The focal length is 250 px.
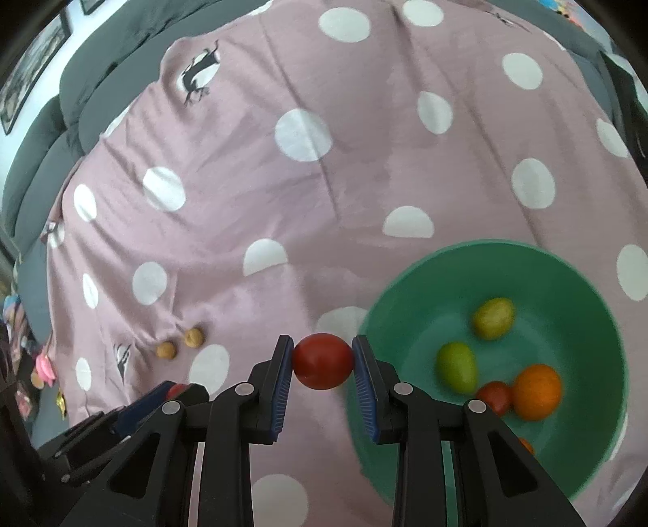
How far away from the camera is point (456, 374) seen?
15.8 cm

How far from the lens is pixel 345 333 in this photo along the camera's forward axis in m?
0.23

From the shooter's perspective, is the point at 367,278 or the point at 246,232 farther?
the point at 246,232

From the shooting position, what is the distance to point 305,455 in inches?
6.87

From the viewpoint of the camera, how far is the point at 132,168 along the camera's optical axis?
0.832ft

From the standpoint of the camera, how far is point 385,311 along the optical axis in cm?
17.3

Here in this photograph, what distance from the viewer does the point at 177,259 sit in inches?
13.67

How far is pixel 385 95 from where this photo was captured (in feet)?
0.84

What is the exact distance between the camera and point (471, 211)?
28.5cm

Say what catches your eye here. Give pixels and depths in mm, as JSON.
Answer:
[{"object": "yellow-green fruit", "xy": [493, 318], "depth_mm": 171}, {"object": "tan fruits", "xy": [193, 337], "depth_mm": 292}, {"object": "red fruit", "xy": [495, 397], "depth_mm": 135}, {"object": "green fruit", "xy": [456, 367], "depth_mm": 160}]

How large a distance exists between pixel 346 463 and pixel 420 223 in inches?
11.35

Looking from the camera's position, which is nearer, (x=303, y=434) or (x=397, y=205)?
(x=303, y=434)

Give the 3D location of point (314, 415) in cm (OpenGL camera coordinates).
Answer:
(-0.8, -12.2, -19.7)

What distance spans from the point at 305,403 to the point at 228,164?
28.4cm

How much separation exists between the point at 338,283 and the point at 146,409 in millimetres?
215

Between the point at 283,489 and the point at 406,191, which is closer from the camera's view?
the point at 283,489

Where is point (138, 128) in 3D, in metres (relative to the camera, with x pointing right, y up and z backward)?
(-0.261, 0.211, -0.233)

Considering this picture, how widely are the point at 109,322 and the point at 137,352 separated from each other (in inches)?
4.73
